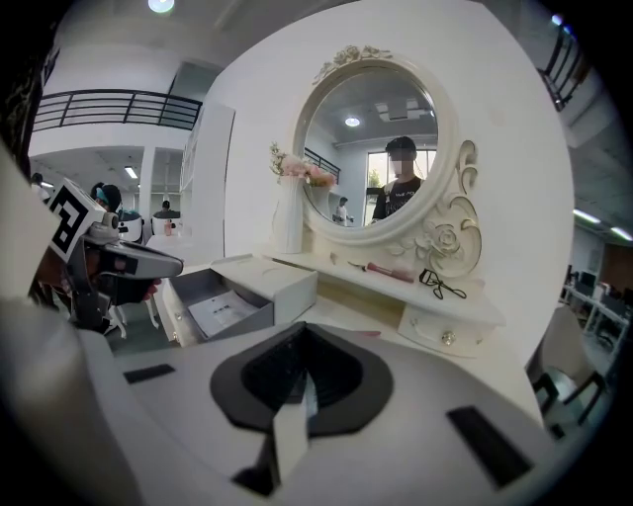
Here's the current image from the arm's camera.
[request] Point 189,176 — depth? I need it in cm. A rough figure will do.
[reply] 95 centimetres
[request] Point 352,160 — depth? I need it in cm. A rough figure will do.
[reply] 41 centimetres
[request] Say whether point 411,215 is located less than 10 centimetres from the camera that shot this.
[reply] no
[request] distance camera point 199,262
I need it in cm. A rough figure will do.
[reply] 98 centimetres
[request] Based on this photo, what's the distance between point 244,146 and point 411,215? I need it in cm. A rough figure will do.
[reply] 98 centimetres
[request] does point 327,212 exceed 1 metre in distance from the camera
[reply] no
